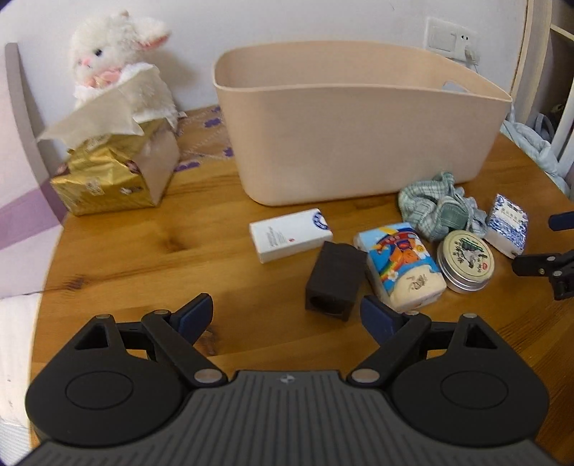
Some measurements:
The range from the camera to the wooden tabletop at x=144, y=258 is 9 inches.
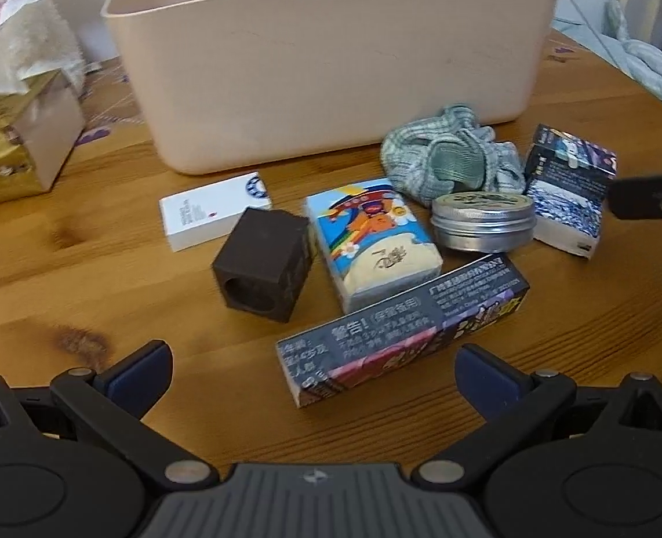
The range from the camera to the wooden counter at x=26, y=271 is 9 inches.
